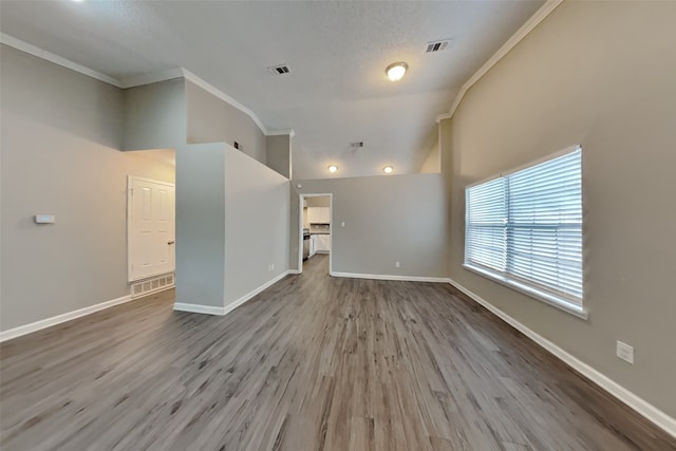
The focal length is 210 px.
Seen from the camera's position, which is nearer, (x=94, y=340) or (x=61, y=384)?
(x=61, y=384)

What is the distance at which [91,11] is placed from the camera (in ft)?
7.30

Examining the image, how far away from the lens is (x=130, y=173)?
348 cm

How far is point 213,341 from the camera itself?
7.56 ft

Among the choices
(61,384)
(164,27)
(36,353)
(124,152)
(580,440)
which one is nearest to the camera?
(580,440)

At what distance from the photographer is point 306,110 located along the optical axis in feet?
14.8

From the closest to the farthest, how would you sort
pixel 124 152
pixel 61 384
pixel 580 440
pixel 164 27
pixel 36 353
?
pixel 580 440 → pixel 61 384 → pixel 36 353 → pixel 164 27 → pixel 124 152

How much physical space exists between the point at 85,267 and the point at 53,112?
2.05 metres

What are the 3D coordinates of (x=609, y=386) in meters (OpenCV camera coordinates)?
(2.07, 1.22, 1.61)

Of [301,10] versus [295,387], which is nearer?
[295,387]

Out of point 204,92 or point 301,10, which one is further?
point 204,92

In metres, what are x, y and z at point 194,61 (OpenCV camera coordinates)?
(-2.02, -2.31, 2.99)

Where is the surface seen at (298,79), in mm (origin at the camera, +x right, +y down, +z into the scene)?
(-642, -2364, 3436)

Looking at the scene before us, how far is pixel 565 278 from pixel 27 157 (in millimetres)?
5970

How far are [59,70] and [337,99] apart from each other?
3871 millimetres

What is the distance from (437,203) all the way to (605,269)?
314 cm

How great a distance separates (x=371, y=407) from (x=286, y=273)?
13.5 ft

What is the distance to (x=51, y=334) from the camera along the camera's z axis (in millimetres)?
2447

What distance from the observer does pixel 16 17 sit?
222cm

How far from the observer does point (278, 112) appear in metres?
4.61

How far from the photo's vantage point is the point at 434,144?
19.1 feet

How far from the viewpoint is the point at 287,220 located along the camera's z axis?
533 cm

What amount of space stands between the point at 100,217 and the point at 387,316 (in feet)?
14.6
